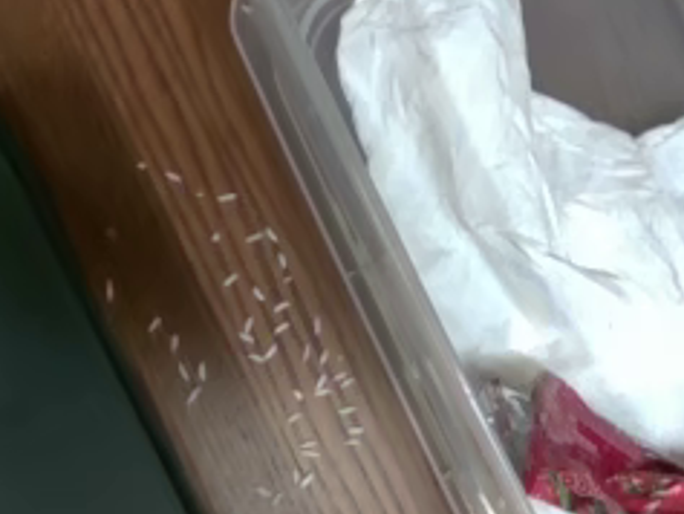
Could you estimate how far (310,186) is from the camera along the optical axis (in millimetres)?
360

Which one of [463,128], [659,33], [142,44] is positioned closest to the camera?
[463,128]

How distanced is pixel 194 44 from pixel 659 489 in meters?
0.24

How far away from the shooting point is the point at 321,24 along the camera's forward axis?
1.177 feet

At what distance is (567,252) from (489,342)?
0.145 feet

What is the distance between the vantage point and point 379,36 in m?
0.34

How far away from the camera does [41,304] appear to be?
1.122 feet

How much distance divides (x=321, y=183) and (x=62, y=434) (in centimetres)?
13.3

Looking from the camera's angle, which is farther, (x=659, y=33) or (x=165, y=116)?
(x=659, y=33)

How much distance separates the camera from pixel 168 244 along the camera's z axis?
0.35m

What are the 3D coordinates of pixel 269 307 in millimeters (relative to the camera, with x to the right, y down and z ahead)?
(-27, 19, 356)

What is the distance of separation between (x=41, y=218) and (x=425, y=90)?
0.15m

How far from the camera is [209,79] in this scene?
35.6 cm

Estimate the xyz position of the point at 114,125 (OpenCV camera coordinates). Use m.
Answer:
(-0.084, -0.049, 0.351)

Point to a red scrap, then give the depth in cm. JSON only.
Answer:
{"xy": [642, 489], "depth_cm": 33.8}

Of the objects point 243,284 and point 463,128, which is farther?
point 243,284

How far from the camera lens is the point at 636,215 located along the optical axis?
1.136 feet

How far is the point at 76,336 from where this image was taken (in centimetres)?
34.3
